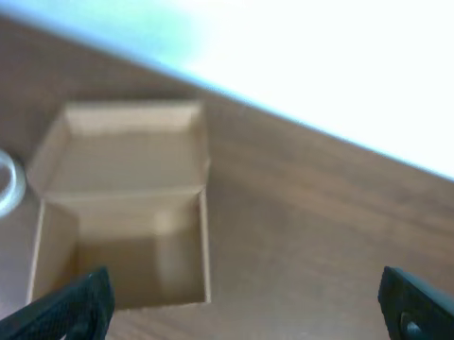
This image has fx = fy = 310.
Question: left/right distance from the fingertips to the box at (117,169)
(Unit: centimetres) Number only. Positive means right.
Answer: -17.2

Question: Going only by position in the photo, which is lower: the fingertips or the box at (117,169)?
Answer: the fingertips

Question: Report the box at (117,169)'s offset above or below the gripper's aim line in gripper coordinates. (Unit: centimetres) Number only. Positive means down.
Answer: 9.5

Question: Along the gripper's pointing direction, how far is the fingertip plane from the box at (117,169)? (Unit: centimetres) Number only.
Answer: 28.8

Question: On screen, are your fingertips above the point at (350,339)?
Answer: yes

